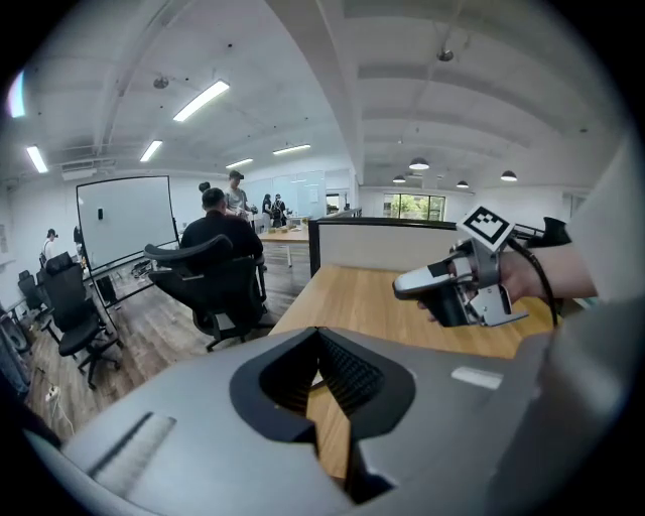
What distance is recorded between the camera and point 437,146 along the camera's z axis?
360.6 cm

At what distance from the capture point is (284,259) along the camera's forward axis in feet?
10.900

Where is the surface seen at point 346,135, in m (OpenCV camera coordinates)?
(0.372, -1.760, 1.891)

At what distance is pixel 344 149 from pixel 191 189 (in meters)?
5.250

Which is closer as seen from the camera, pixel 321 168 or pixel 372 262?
pixel 372 262

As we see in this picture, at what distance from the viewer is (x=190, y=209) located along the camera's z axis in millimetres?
4095

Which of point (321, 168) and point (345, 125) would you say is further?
point (321, 168)

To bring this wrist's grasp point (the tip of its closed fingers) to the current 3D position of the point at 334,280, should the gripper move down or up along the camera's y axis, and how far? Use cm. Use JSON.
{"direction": "down", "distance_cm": 6.7}

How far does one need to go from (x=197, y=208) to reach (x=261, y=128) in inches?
131.12

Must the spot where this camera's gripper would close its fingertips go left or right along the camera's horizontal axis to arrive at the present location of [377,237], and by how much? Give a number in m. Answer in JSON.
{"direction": "right", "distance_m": 0.287}

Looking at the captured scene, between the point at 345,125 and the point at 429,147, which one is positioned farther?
the point at 429,147

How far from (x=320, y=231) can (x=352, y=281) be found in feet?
1.103

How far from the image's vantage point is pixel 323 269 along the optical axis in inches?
32.49

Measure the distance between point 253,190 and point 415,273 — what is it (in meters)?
6.413

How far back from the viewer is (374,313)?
1.544 ft

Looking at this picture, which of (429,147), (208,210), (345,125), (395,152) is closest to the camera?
(208,210)

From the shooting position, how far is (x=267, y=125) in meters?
3.399

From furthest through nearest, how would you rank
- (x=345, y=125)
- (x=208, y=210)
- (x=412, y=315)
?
(x=345, y=125) > (x=208, y=210) > (x=412, y=315)

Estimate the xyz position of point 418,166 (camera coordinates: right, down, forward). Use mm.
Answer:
(2399, -2171, 3060)

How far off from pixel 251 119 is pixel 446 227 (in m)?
4.786

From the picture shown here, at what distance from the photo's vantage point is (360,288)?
24.67 inches

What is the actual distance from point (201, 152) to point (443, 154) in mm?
8380

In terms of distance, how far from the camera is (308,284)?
26.57 inches

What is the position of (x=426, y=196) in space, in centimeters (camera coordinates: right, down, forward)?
(416.3, -232.9, 508.1)

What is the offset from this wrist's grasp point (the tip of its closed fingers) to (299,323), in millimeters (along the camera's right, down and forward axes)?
(-73, 158, 340)

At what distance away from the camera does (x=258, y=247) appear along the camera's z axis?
1183mm

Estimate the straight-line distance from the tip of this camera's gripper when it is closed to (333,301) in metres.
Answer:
0.457
